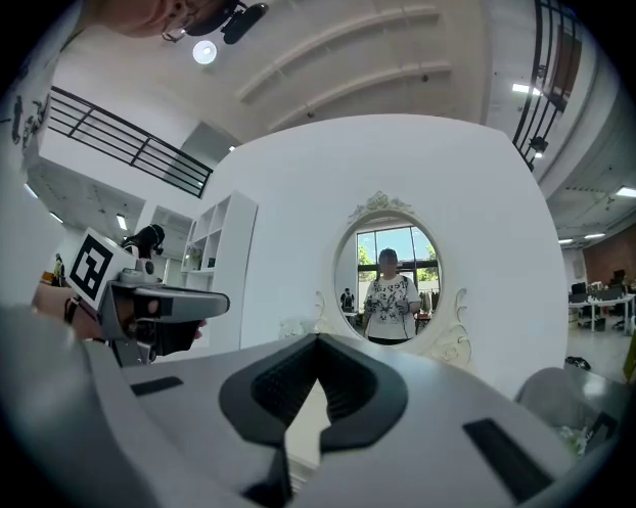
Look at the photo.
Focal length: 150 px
Distance of the spot at pixel (207, 337) from the lens (cm)? Leave out the unit.
84.3
Camera-to-spot at pixel (398, 150) range (cm)? Leave out the unit.
72.0
How far back from the lens is the spot at pixel (374, 211) (cm)? Leave out the unit.
67.4
closest to cam between the spot at pixel (396, 125) and the spot at pixel (305, 142)?
spot at pixel (396, 125)
the depth at the spot at pixel (243, 140) (cm)? Leave out the unit.
328.8
Where along the depth axis is the spot at pixel (302, 194), counting from the camera (cm)? Leave out the unit.
98.0
